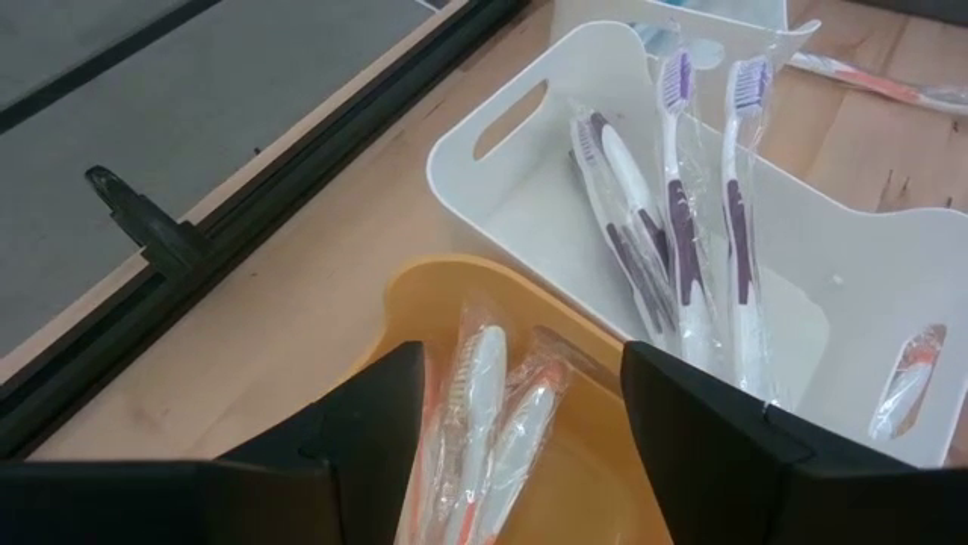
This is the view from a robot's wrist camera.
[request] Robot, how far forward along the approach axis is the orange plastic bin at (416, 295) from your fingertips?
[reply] around 2.6 inches
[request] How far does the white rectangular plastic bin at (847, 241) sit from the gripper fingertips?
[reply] around 7.9 inches
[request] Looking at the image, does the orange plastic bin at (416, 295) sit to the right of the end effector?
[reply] no
